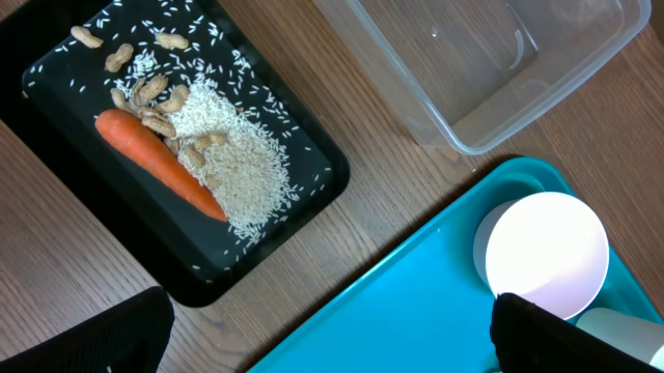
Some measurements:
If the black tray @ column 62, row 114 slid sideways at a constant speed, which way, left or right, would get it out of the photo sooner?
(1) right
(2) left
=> (2) left
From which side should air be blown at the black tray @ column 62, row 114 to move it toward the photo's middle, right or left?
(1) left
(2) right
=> (1) left
